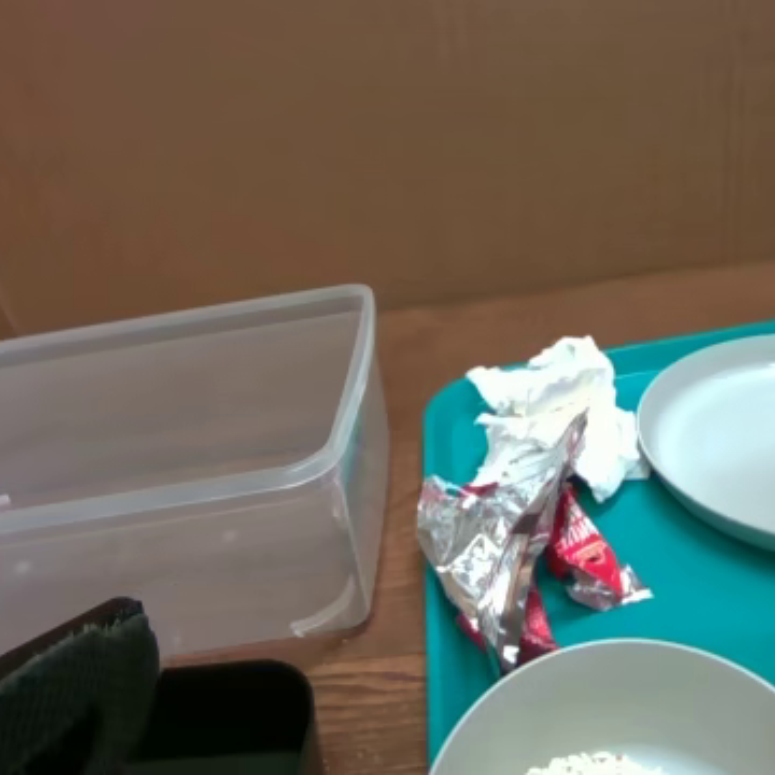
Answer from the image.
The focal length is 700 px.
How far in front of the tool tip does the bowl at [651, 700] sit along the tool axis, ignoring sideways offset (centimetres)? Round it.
9 cm
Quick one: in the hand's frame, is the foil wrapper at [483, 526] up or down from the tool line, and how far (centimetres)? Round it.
11 cm down
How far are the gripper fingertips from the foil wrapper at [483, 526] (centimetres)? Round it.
20 cm
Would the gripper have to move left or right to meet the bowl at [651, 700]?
right
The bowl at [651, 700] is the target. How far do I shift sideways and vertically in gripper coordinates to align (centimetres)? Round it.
5 cm right, 12 cm down
